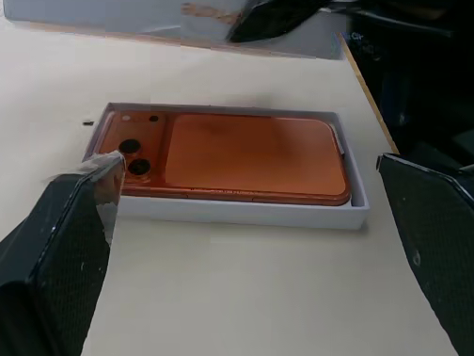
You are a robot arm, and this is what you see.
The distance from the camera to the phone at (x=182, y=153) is 9.5 in.
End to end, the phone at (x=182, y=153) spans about 6.4 in.
